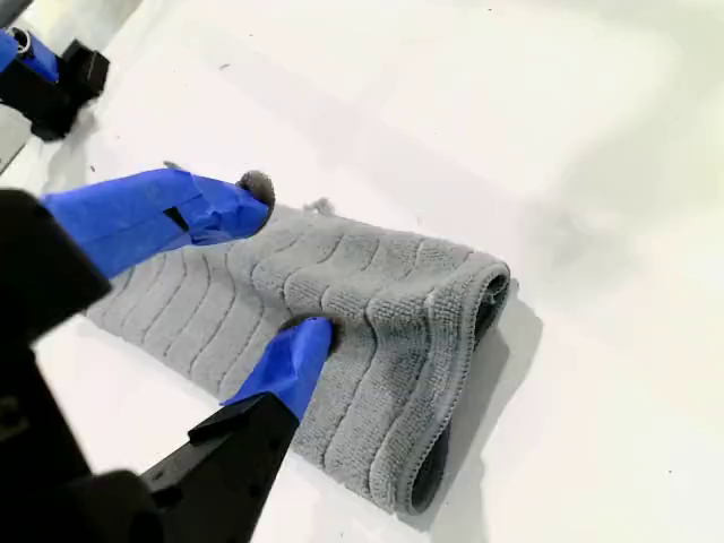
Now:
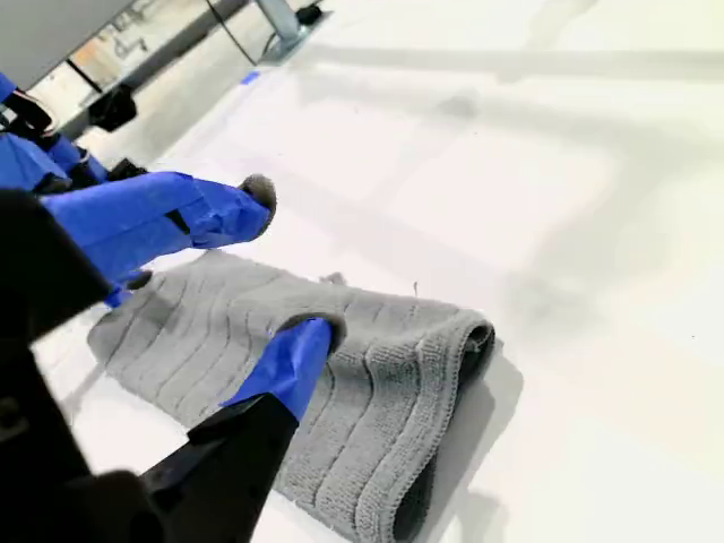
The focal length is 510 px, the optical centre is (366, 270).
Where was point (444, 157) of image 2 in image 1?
[448, 47]
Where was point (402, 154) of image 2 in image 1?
[397, 41]
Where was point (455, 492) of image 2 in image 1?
[469, 448]
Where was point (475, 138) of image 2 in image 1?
[487, 22]
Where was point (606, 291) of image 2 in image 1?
[644, 228]
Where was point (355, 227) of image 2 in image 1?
[346, 136]
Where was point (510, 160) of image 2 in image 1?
[530, 53]
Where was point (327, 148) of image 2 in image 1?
[307, 32]
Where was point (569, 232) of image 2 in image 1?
[602, 151]
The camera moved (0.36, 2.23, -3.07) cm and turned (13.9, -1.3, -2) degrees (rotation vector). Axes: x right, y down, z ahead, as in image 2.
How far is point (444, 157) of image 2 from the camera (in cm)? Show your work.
Match in image 1: (448, 47)
Lens distortion: small
Without the rotation = (448, 47) rotated by (-13.9, 1.3, 2) degrees = (459, 185)
Parallax in y = 185 − 157 = 28 px
Pixels from centre = 185 − 270 = -85 px
Depth = (focal length × move down − pixels from centre × move ahead) ÷ parallax = (510 × 2.23 − (-85) × (-3.07)) ÷ 28 = (1137.3 − 260.95) ÷ 28 = 876.35 ÷ 28 = 31.3 cm
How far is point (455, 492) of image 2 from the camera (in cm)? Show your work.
Match in image 1: (469, 448)
Lens distortion: small
Without the rotation = (469, 448) rotated by (-13.9, 1.3, 2) degrees = (486, 609)
Parallax in y = 609 − 492 = 117 px
Pixels from centre = 609 − 270 = 339 px
Depth = (focal length × move down − pixels from centre × move ahead) ÷ parallax = (510 × 2.23 − 339 × (-3.07)) ÷ 117 = (1137.3 − (-1040.73)) ÷ 117 = 2178.03 ÷ 117 = 18.6 cm
